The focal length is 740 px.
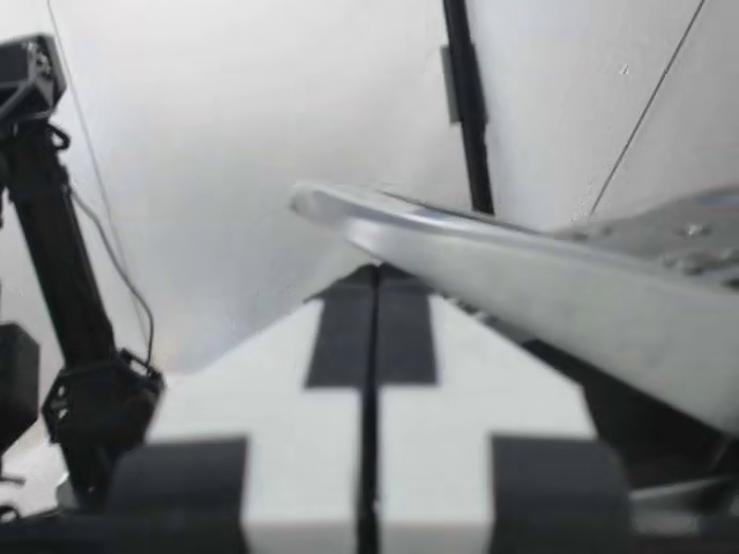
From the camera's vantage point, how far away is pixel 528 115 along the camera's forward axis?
0.710m

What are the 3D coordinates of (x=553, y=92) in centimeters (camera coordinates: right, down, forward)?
(17.1, -17.8, 67.2)

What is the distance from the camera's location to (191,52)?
793 millimetres

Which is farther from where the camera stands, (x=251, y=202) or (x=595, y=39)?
(x=251, y=202)

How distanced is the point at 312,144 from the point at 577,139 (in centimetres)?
29.5

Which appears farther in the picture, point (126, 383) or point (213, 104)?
point (213, 104)

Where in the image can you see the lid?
[485,247]

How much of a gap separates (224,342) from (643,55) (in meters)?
0.569

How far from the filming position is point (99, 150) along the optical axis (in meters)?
0.844

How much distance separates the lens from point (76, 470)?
23.46 inches

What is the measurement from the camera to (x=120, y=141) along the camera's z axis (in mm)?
837

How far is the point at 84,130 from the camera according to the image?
839mm

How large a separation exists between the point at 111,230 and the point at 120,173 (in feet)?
0.233

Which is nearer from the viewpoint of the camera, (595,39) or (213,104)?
(595,39)

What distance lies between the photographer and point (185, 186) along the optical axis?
0.847 m

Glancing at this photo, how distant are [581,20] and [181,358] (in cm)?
60.1

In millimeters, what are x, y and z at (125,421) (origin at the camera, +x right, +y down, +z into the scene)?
(-193, 108, 590)

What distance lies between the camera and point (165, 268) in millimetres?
884
